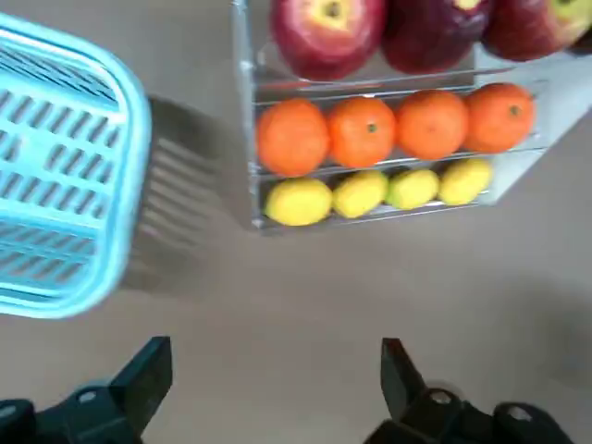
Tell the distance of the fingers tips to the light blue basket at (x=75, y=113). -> About 43.1 centimeters.
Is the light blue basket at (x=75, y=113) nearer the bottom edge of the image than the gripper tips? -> No.
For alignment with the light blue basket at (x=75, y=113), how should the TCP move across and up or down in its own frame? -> Left: 27.0 centimeters / up: 15.4 centimeters.
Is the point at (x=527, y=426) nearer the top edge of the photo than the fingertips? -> No.
